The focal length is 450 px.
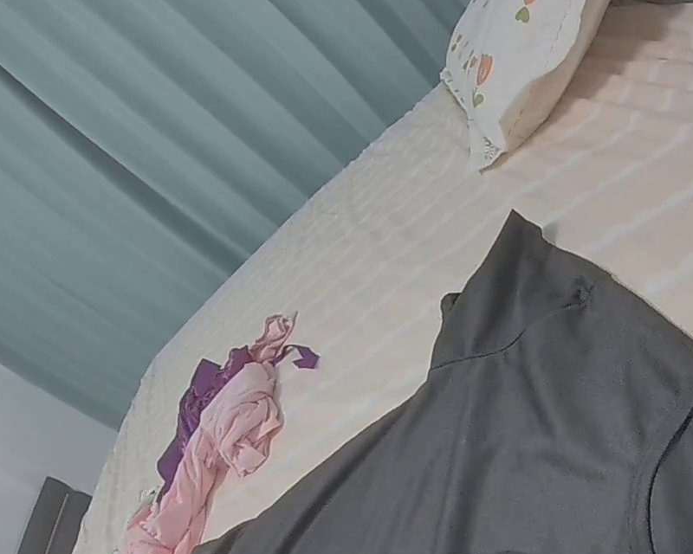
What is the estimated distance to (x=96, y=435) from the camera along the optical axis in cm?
269.7

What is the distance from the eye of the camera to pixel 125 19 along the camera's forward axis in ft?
4.74

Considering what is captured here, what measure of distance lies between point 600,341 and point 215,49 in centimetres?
159.2

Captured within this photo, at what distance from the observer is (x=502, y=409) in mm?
301

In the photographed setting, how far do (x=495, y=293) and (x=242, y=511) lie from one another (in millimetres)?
418

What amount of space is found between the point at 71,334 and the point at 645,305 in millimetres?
2627

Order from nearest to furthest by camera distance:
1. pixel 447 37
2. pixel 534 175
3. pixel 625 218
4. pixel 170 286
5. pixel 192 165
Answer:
pixel 625 218, pixel 534 175, pixel 447 37, pixel 192 165, pixel 170 286

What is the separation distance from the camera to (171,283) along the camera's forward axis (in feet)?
6.67

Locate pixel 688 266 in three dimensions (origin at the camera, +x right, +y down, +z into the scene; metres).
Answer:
(0.234, -0.015, 0.255)

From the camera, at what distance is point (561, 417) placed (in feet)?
0.82

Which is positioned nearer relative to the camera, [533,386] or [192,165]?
[533,386]

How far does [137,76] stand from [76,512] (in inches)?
92.13

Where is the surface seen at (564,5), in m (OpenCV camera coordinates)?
(0.237, -0.336, 0.461)

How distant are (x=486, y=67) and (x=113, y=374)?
2506 millimetres

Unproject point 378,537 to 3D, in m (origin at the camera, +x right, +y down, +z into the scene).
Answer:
(0.017, 0.206, 0.324)

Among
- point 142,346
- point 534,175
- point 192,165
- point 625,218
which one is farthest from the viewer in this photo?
point 142,346

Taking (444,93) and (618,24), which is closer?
(618,24)

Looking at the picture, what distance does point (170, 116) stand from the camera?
5.367ft

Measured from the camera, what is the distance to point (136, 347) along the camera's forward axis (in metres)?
2.29

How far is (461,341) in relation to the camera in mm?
369

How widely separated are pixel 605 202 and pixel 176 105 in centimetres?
159.9

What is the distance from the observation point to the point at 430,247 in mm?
571

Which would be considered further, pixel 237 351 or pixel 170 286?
pixel 170 286
